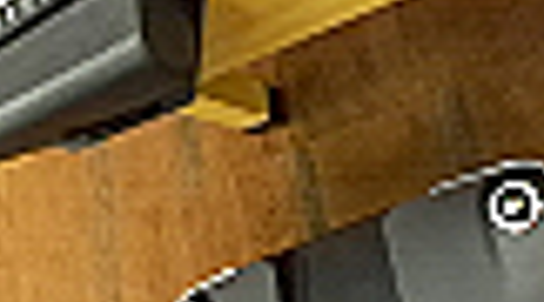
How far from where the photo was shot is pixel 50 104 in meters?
0.374

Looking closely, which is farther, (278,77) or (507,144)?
(278,77)

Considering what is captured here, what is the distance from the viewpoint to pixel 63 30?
0.366m

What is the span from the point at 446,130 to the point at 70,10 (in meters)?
0.776

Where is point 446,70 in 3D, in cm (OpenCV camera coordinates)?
(30.3, -14.0, 103.4)

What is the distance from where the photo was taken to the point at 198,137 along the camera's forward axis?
1.405m

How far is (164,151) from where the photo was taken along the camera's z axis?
4.854 ft

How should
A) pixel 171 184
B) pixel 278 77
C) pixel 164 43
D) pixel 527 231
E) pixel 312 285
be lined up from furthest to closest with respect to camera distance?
pixel 171 184
pixel 278 77
pixel 312 285
pixel 527 231
pixel 164 43

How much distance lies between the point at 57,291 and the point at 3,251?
0.293 meters

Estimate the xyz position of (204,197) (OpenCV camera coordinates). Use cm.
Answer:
(-14.7, 10.5, 136.6)

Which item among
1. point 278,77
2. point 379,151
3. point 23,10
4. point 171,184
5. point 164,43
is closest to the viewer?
point 164,43

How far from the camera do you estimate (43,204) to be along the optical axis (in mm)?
1789

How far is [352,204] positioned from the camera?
111.6cm

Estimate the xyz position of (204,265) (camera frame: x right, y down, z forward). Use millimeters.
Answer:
(-145, 252, 1343)

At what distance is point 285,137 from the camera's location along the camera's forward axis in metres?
1.237

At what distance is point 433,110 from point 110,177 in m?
0.907

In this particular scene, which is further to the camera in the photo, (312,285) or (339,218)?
(339,218)

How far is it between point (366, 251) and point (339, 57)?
48.4cm

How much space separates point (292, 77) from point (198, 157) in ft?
1.000

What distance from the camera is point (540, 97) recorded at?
929 mm

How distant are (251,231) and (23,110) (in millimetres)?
905

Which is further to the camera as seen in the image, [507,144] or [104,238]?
[104,238]

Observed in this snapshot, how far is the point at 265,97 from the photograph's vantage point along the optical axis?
1.190 metres
